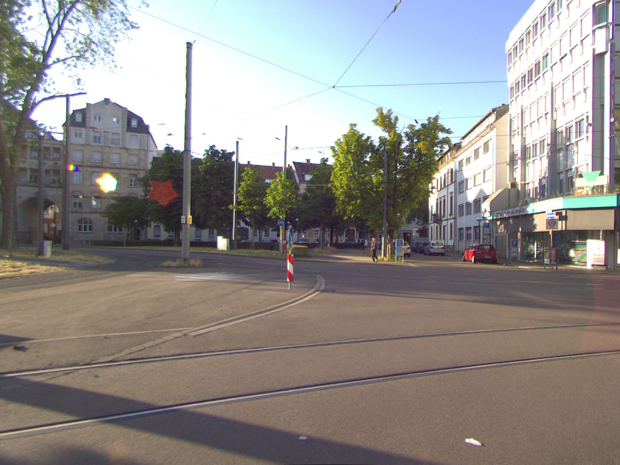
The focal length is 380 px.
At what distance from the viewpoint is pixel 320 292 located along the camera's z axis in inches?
388

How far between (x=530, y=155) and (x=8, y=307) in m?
33.2

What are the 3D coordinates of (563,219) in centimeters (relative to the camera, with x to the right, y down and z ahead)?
(1437, -73, 2084)

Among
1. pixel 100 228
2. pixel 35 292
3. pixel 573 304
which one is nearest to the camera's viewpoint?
pixel 573 304

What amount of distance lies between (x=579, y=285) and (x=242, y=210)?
32.9m

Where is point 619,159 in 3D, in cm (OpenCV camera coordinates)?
(1824, -414, 2152)

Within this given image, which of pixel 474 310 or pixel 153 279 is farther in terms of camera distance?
pixel 153 279

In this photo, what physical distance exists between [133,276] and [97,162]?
67.4 metres

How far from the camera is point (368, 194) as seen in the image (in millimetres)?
29638

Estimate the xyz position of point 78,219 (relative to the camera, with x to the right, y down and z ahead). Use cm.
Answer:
(-4113, -224, 7063)

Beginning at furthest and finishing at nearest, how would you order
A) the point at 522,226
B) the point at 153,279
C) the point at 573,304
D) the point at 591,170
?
the point at 522,226 → the point at 591,170 → the point at 153,279 → the point at 573,304

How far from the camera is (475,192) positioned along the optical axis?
41714 millimetres

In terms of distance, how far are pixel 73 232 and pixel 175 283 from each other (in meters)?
70.2

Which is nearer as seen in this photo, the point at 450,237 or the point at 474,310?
the point at 474,310

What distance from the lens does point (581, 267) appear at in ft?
67.4

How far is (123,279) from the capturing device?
12.8 m

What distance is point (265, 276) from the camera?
1331 centimetres

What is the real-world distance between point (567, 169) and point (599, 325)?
74.8ft

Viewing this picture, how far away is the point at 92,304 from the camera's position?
25.3 feet

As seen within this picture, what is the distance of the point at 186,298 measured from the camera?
8684 millimetres

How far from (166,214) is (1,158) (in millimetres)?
26120

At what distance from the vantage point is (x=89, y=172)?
71086mm

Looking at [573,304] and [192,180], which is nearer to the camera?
[573,304]
